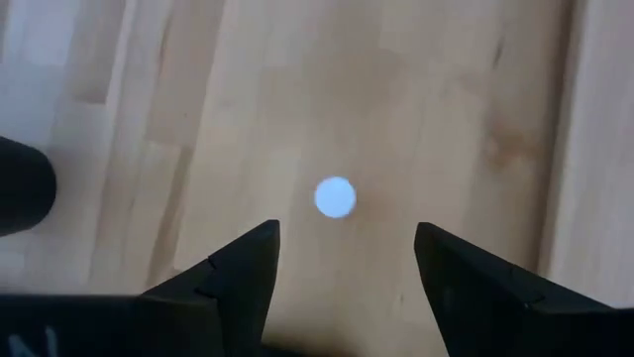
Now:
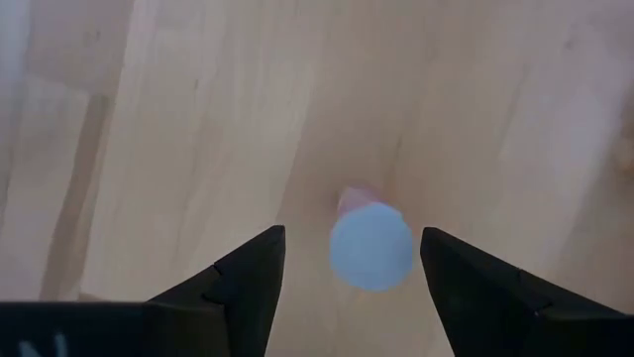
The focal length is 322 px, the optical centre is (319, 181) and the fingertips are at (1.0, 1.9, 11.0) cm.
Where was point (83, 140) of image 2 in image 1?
[177, 173]
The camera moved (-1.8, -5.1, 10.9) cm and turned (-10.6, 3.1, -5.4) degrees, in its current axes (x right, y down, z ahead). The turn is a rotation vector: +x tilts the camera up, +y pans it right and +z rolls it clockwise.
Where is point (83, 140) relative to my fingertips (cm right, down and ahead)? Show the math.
Match in image 1: (177, 173)
Lens distortion: small
With the camera's turn undone = (177, 173) rotated by (10.6, -3.1, 5.4) degrees = (156, 96)
Parallax in x = 156 − 83 = 73 px
Pixels from centre = 156 − 319 = -163 px
Depth = (focal length × move right − pixels from centre × move ahead) ÷ parallax = (322 × (-1.8) − (-163) × 10.9) ÷ 73 = (-579.6 − (-1776.7)) ÷ 73 = 1197.1 ÷ 73 = 16.4 cm
Right of the camera ≈ -12.2 cm
Down from the camera ≈ -2.1 cm
Offset = (right, down, depth) − fingertips = (-12.2, -2.1, 16.4) − (1.0, 1.9, 11.0) = (-13.2, -4.0, 5.4) cm
Between the fingers? no
